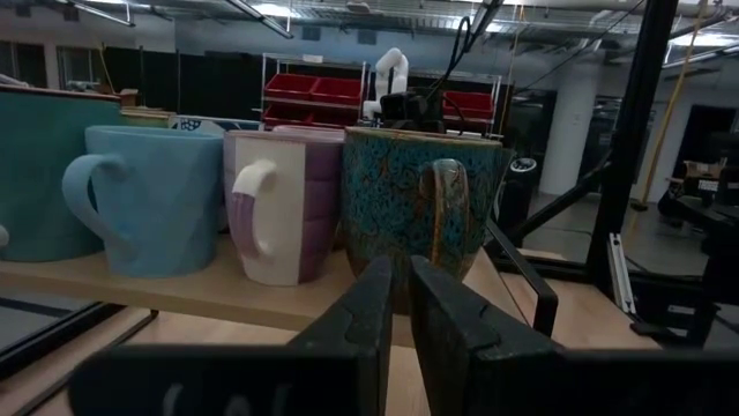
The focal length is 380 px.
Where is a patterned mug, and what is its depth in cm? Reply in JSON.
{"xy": [422, 179], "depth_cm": 19.1}
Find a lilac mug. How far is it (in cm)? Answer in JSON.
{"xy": [281, 163], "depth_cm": 22.7}
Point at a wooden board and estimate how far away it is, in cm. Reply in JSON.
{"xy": [214, 294], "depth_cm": 24.2}
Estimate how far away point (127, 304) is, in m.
0.240
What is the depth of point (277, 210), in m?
0.234
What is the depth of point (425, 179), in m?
0.190
